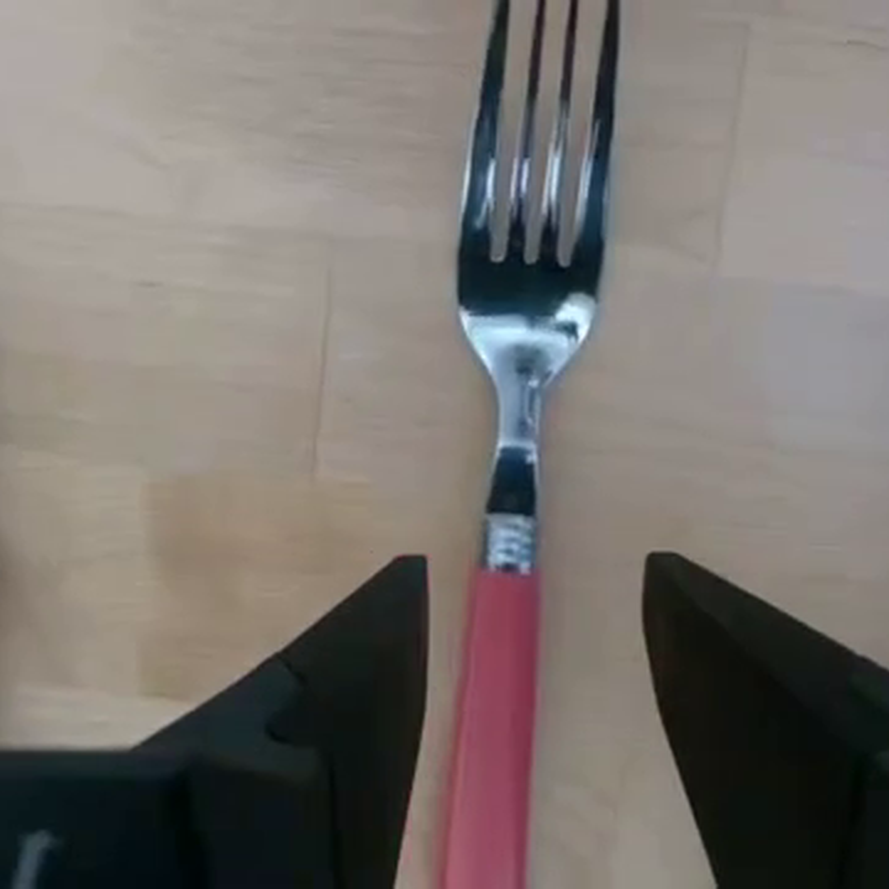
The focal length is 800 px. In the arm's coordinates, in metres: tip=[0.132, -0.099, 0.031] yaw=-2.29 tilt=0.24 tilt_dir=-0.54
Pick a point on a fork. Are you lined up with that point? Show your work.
Fork: at (517, 423)
Going straight down, the gripper lands at: (522, 534)
Gap right in the image ≈ -0.002 m
Gap up in the image ≈ 0.019 m
Image right, in the arm's axes = (cos(yaw), sin(yaw)) = (cos(-2.29), sin(-2.29)) = (-0.659, -0.752)
Image up, in the arm's axes = (-sin(yaw), cos(yaw)) = (0.752, -0.659)
Move = gap right * image right + gap up * image up = -0.002 * (-0.659, -0.752) + 0.019 * (0.752, -0.659) = (0.016, -0.011) m
Target = tip + move = (0.132, -0.099) + (0.016, -0.011) = (0.148, -0.110) m
Length of the move = sqrt(0.016^2 + (-0.011)^2) = 0.019 m
Lined up (within 0.02 m)? 0.019 < 0.02, so yes
